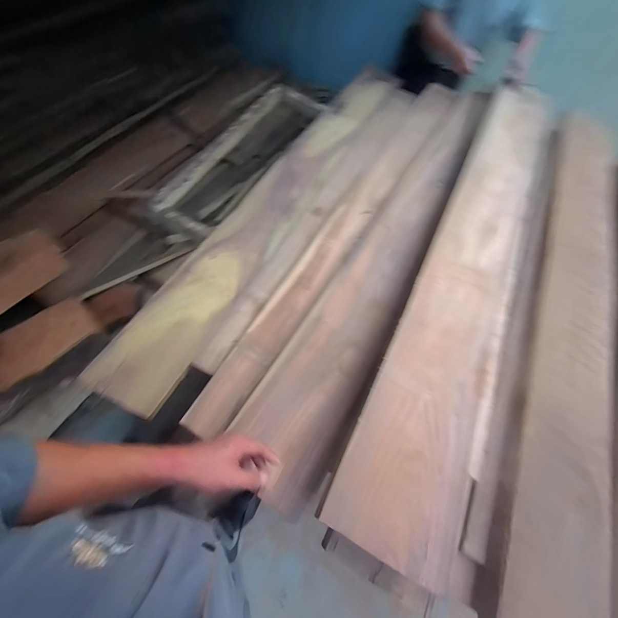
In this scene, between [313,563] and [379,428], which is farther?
[313,563]

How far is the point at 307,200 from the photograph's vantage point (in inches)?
44.81

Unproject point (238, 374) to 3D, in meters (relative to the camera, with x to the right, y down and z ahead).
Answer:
(-0.186, 0.172, 0.772)

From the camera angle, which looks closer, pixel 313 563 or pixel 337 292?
pixel 337 292

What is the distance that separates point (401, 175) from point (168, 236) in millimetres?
1166

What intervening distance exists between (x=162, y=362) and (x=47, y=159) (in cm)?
158.6

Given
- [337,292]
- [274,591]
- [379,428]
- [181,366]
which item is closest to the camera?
[379,428]

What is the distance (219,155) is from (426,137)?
93.3cm

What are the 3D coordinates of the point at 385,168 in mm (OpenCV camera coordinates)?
(317, -584, 1230)

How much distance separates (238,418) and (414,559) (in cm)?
42.9

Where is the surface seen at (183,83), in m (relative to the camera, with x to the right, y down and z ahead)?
(-0.940, -1.682, 2.205)

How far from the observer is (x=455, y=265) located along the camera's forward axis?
81.1cm

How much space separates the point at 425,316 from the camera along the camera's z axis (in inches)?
28.34

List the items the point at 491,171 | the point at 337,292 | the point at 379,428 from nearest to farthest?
the point at 379,428
the point at 337,292
the point at 491,171

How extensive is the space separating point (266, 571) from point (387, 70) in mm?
2586

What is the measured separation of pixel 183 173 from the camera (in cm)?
113.2

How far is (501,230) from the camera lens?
92.4 centimetres

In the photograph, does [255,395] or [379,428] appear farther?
[255,395]

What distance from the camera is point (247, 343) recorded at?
81.9 cm

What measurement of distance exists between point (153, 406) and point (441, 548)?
683 mm

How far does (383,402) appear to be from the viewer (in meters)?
0.619

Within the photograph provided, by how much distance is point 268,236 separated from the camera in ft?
3.439

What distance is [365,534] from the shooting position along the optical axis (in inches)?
20.17
